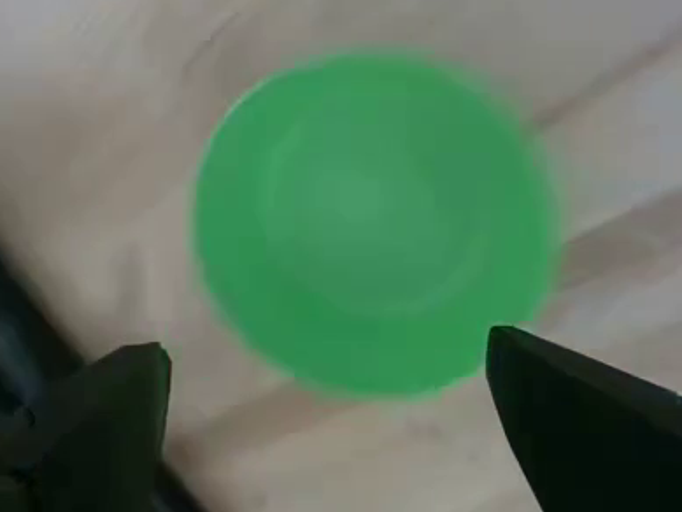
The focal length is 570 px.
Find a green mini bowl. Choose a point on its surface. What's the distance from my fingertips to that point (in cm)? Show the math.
Where the fingertips would meet: at (323, 348), depth ≈ 11.0 cm
Green mini bowl: at (372, 216), depth ≈ 23.7 cm
Forward = object depth − fingertip depth = 23.7 − 11.0 = 12.7 cm
Right of the fingertips ≈ 3.2 cm
Down from the fingertips ≈ -3.3 cm
Straight-line distance = √(forward² + right² + down²) = √(12.7² + 3.2² + (-3.3)²) = 13.5 cm
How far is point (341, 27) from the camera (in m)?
0.217
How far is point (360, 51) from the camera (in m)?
0.218
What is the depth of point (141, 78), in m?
0.243
